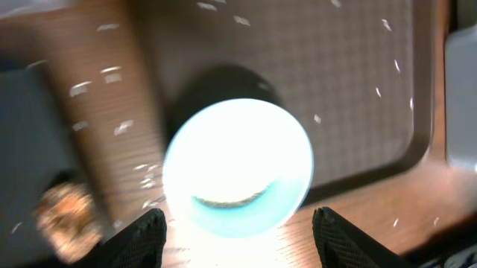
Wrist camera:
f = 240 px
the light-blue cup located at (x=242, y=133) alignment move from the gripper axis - Right: 0.3 cm and down: 2.8 cm.
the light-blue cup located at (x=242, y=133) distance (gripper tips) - 13.8 cm.
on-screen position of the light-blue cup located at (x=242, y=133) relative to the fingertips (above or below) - Above.
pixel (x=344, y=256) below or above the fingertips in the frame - Below.
